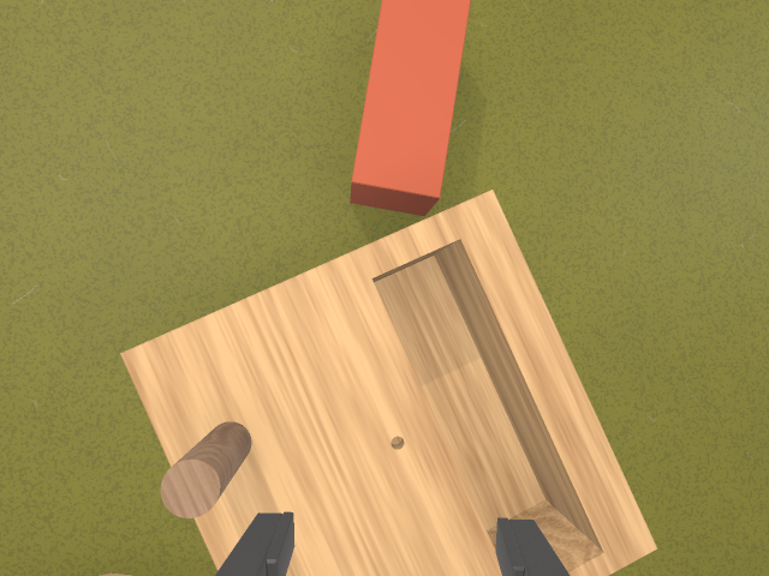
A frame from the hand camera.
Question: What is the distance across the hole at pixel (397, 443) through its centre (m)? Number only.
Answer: 0.005

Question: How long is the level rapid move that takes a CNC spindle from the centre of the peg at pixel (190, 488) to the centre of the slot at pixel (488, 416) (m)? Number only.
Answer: 0.096

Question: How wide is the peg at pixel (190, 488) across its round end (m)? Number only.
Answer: 0.016

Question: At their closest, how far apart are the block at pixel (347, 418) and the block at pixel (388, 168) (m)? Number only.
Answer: 0.010

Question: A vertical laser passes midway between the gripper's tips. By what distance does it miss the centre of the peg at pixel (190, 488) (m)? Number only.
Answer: 0.052

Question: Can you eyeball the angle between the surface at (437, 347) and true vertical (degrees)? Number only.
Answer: 90

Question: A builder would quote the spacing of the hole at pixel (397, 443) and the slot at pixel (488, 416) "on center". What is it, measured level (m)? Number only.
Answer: 0.036

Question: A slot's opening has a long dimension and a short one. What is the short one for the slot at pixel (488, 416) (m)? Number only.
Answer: 0.038

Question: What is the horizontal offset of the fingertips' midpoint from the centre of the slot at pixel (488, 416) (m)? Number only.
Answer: 0.045

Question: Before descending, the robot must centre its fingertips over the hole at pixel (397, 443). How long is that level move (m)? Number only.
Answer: 0.009

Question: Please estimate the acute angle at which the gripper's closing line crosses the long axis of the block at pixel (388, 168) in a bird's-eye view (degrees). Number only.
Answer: 82

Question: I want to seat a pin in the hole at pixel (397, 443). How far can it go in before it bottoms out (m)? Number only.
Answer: 0.007

